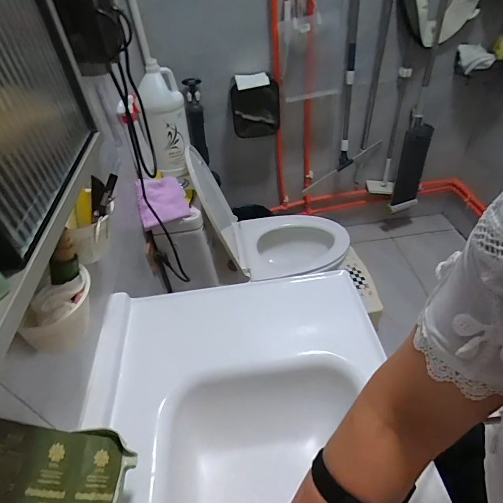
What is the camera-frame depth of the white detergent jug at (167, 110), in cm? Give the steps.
Edges: (151, 57), (181, 176)
True size parallel to the image plane ≈ 39.3 cm
Size in pixels = √((181 - 151)² + (176 - 57)²) = 123 px
Focal length ≈ 340 px
Distance = focal length · true size / size in pixels = 340 · 39.3 / 123 = 108.6 cm
